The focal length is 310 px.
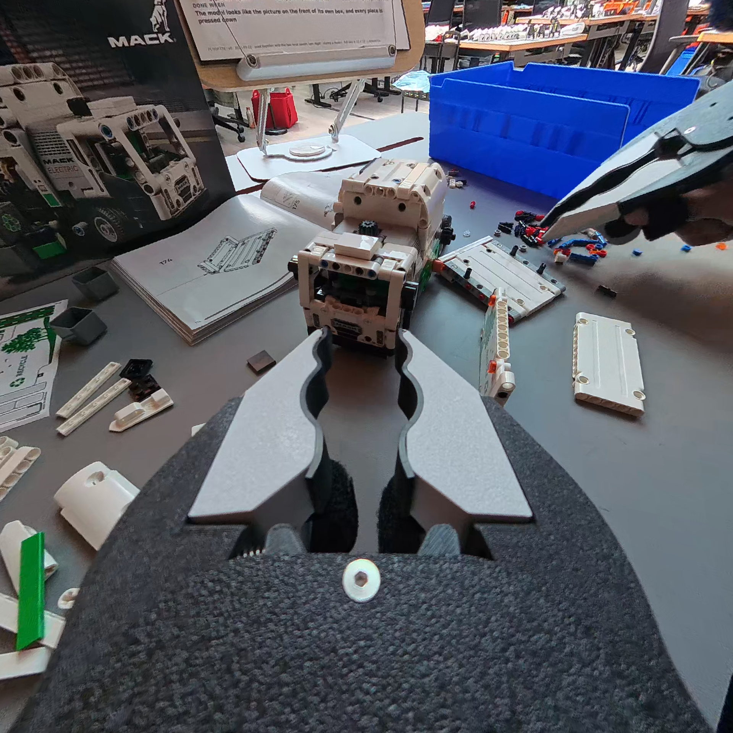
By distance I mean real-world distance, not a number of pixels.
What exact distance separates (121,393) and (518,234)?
1.339ft

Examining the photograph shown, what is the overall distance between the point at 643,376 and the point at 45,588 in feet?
1.218

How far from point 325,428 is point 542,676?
166mm

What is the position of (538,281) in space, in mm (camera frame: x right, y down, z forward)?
(156, -77, 279)

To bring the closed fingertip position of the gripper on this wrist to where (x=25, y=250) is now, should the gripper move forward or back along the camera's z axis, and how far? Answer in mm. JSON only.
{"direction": "forward", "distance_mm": 132}

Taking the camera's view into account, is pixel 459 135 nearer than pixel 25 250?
No

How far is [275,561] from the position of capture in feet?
0.170

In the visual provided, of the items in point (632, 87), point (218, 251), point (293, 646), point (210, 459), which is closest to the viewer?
point (293, 646)

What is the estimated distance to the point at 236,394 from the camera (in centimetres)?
21.7

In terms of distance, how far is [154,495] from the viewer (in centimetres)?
6.6

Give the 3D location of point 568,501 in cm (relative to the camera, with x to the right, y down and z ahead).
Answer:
(4.3, 2.9, 6.6)

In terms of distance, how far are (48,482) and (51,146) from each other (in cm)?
28.4

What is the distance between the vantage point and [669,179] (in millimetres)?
233

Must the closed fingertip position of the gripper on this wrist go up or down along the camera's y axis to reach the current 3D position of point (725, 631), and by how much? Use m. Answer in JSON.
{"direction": "down", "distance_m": 0.128}

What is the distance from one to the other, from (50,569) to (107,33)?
1.295 ft

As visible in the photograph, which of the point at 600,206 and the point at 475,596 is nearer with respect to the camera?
the point at 475,596

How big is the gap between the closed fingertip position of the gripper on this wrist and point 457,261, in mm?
185

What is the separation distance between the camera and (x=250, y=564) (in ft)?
0.168

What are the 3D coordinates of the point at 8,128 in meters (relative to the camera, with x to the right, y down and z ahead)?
(-0.284, -0.189, 0.244)

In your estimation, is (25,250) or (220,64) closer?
(25,250)

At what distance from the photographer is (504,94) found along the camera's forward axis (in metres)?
0.389

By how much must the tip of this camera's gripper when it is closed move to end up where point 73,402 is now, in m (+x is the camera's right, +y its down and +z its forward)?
(-0.203, 0.040, 0.060)

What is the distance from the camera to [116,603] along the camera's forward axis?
5.0cm

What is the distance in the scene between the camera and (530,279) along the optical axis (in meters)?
0.280

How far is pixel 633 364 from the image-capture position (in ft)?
0.716

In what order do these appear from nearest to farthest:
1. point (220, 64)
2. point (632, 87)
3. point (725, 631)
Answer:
point (725, 631), point (220, 64), point (632, 87)

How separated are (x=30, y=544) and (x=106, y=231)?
304 millimetres
